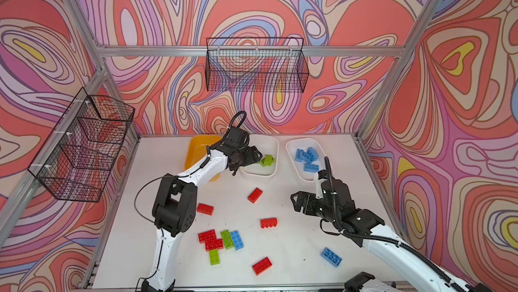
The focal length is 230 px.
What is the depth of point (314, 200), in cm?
72.8
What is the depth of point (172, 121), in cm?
122.0
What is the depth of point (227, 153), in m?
0.714
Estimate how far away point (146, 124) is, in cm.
123.4
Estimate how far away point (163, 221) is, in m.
0.584
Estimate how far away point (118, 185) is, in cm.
109.8
